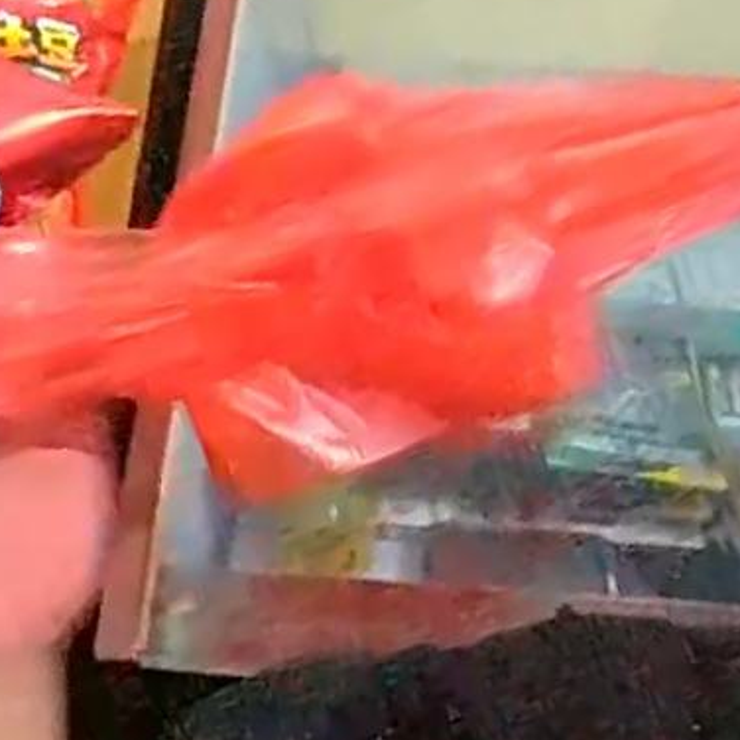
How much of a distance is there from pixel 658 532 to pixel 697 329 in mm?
168

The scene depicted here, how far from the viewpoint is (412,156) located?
301mm

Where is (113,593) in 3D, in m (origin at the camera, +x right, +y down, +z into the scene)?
(-0.116, 0.101, 0.535)

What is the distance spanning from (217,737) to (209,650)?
10.1cm

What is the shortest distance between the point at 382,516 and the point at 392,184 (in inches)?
16.51

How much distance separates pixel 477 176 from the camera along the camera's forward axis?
0.30 m

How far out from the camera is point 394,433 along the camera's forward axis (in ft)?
1.05

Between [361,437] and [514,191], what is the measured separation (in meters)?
0.08

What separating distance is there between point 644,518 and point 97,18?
0.41 m

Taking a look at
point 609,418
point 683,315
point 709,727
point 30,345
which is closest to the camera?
point 30,345

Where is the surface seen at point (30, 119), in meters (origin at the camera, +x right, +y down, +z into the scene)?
(-0.139, -0.103, 0.476)

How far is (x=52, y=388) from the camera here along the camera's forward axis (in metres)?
0.30

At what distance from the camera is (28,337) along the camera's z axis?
0.29 m

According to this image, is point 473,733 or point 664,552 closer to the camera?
point 473,733

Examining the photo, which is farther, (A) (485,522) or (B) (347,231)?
(A) (485,522)

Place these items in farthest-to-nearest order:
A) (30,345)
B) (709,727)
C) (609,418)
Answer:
(609,418), (709,727), (30,345)

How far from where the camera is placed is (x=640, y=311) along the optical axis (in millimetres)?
801

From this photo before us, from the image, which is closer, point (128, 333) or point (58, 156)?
point (128, 333)

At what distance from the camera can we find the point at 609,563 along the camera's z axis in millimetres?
671

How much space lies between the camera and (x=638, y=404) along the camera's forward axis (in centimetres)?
69.6

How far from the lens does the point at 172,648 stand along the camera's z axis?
0.53 m

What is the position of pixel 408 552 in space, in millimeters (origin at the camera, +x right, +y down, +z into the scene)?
(22, 107, 695)

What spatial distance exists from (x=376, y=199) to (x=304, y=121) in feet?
0.11
